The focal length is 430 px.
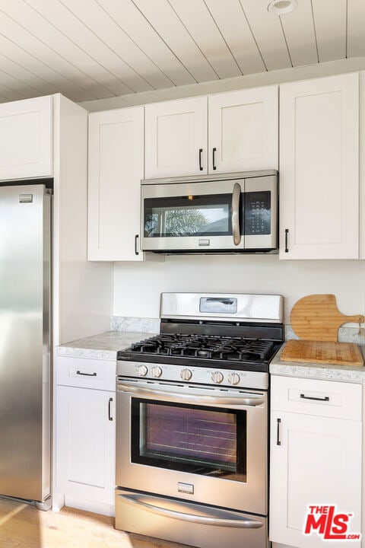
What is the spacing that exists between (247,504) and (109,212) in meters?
1.74

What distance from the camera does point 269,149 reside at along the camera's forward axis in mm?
2260

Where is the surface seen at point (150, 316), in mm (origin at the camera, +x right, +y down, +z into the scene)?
(-217, 283, 2891)

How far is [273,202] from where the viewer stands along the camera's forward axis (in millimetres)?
2207

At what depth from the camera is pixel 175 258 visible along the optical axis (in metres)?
2.82

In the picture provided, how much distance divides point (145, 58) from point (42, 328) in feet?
5.26

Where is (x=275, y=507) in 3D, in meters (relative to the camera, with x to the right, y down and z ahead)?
(0.43, 1.07, 1.98)

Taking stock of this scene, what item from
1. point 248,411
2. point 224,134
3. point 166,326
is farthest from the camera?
point 166,326

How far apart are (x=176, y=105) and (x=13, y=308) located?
146 cm

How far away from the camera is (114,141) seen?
260 centimetres

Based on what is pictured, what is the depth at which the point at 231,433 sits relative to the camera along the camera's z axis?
80.0 inches

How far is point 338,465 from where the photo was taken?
6.21 feet

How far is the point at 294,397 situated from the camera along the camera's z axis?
6.39 feet

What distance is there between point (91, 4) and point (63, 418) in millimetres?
2062

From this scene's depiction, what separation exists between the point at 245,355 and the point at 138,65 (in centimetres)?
175

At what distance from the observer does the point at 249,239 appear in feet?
7.36

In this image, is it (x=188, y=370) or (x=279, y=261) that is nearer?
(x=188, y=370)

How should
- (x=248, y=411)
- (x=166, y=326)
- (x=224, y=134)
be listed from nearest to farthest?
(x=248, y=411)
(x=224, y=134)
(x=166, y=326)

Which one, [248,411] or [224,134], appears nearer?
[248,411]

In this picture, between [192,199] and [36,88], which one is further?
[36,88]

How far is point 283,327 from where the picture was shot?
253 cm

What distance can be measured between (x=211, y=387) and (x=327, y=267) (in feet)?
3.30

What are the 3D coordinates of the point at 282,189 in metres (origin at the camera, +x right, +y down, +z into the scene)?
(0.52, -0.44, 2.26)
